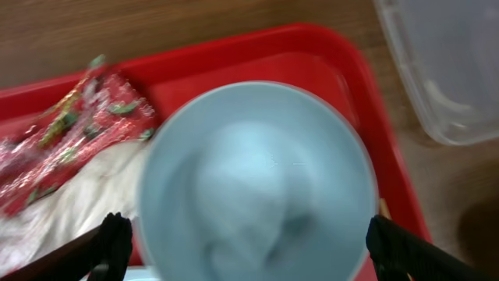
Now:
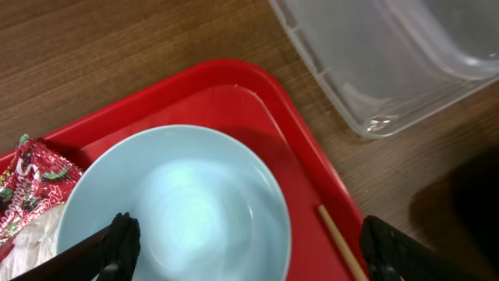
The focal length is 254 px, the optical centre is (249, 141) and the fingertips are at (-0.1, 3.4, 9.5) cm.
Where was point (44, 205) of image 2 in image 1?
[101, 140]
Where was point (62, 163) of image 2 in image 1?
[130, 98]
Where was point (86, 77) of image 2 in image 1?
[158, 11]
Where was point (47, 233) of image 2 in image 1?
[116, 169]
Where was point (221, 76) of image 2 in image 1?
[308, 43]
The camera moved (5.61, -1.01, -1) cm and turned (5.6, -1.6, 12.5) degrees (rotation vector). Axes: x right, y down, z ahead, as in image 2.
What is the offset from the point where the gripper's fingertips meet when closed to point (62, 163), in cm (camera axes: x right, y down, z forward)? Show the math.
Match in image 1: (130, 98)
Lens distortion: small
Without the rotation = (130, 98) rotated by (-5.6, 1.6, -12.5) degrees = (136, 149)
Parallax in x = 136 - 62 = 74 px
Pixels from centre = 136 - 249 = -113 px
Depth = (focal length × move right - pixels from centre × move ahead) / parallax = (254 × 5.61 - (-113) × (-1)) / 74 = (1424.94 - 113) / 74 = 1311.94 / 74 = 17.7 cm
Right of the camera ≈ -13.2 cm
Down from the camera ≈ 1.6 cm
From the fingertips = (right, down, depth) - fingertips = (-13.2, 1.6, 17.7) - (-0.1, 3.4, 9.5) = (-13.1, -1.8, 8.2) cm
Would closing now pinch that exact spot? no
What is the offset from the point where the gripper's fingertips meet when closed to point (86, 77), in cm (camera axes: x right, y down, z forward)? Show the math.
Match in image 1: (158, 11)
Lens distortion: small
Without the rotation = (158, 11) rotated by (-5.6, 1.6, -12.5) degrees = (147, 62)
Parallax in x = 147 - 86 = 61 px
Pixels from centre = 147 - 249 = -102 px
Depth = (focal length × move right - pixels from centre × move ahead) / parallax = (254 × 5.61 - (-102) × (-1)) / 61 = (1424.94 - 102) / 61 = 1322.94 / 61 = 21.7 cm
Right of the camera ≈ -14.2 cm
Down from the camera ≈ -5.5 cm
From the fingertips = (right, down, depth) - fingertips = (-14.2, -5.5, 21.7) - (-0.1, 3.4, 9.5) = (-14.1, -8.9, 12.2) cm
Would closing now pinch that exact spot? no
